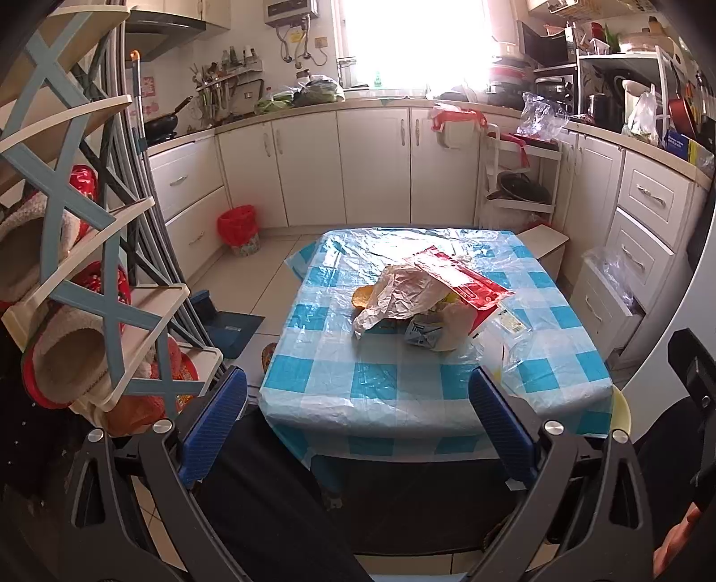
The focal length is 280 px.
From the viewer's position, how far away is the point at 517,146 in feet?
3.014

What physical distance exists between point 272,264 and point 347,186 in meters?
0.589

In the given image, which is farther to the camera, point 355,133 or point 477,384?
point 355,133

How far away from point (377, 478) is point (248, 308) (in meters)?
0.881

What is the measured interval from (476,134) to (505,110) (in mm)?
228

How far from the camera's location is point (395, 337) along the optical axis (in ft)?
1.279

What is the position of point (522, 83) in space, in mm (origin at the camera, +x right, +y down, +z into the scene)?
(989, -1234, 1060)

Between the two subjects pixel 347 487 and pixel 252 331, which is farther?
pixel 252 331

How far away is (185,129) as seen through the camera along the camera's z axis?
1548mm

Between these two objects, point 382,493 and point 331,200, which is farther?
point 331,200

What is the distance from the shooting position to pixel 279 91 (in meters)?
1.227

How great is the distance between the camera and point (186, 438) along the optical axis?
63 millimetres

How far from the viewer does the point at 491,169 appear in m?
1.102

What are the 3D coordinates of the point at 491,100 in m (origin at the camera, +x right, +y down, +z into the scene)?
(0.865, -1.214, 1.290)

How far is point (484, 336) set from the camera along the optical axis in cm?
37.0

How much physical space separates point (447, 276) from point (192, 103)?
225.0cm

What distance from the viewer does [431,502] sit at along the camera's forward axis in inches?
19.48

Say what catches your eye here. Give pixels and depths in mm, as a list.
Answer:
- small carton [422, 334]: 351 mm
- crumpled pale paper [398, 293]: 394 mm
- low desk [384, 394]: 313 mm
- red wrapper [460, 279]: 334 mm
- red bag [238, 228]: 1422 mm
